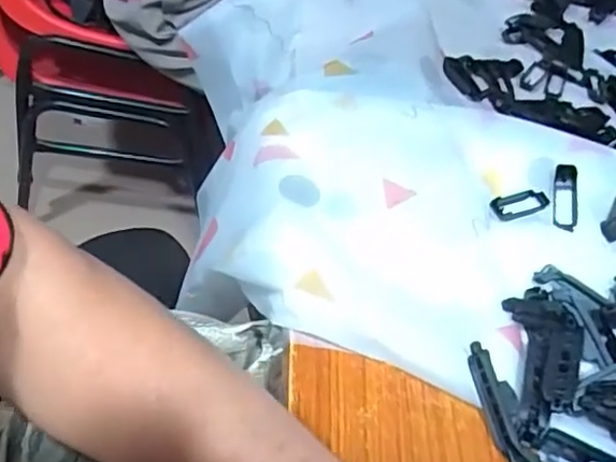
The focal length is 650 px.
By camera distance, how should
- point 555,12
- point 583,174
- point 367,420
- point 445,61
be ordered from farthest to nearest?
point 555,12, point 445,61, point 583,174, point 367,420

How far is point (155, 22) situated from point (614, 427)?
2.175ft

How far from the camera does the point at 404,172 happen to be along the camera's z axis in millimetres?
486

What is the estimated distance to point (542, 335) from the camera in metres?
0.43

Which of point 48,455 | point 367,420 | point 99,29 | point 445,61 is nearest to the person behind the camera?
point 367,420

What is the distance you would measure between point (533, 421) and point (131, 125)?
75.4 centimetres

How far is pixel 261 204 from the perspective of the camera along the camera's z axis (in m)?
0.48

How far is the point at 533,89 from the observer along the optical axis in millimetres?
631

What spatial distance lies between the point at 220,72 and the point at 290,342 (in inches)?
12.57

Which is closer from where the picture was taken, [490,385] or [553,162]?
[490,385]

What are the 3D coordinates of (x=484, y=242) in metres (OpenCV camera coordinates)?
(0.128, 0.008, 0.478)

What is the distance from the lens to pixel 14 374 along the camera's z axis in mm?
287

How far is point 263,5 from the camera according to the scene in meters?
0.60

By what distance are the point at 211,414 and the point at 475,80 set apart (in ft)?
1.53

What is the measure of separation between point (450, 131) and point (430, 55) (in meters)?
0.12

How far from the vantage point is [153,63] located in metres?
0.85

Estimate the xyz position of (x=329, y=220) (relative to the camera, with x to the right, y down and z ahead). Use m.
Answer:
(0.015, -0.007, 0.466)

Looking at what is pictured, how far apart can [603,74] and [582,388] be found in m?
0.39

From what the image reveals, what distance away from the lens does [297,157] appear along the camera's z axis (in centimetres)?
50.5

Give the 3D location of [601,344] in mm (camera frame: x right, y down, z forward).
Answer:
(195, 75, 441)

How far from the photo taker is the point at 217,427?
0.28 meters

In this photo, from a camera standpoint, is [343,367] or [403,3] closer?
[343,367]

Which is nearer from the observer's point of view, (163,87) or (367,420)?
(367,420)
